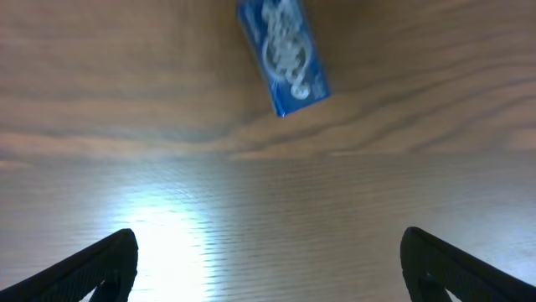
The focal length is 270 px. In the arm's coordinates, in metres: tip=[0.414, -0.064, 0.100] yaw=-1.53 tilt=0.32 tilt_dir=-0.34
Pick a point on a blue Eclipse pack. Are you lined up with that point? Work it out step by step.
Blue Eclipse pack: at (272, 18)
Spot straight below the gripper: (247, 175)
Offset right in the image ≈ 0.014 m
Offset up in the image ≈ 0.106 m
Image right, in the arm's axes = (cos(yaw), sin(yaw)) = (cos(-1.53), sin(-1.53)) = (0.041, -0.999)
Image up, in the arm's axes = (-sin(yaw), cos(yaw)) = (0.999, 0.041)
Move = offset right * image right + offset up * image up = 0.014 * (0.041, -0.999) + 0.106 * (0.999, 0.041) = (0.106, -0.010) m
Target = tip + move = (0.414, -0.064) + (0.106, -0.010) = (0.520, -0.074) m
Length of the move = sqrt(0.106^2 + (-0.010)^2) = 0.106 m
Lined up (within 0.02 m)? 0.106 >= 0.02, so no
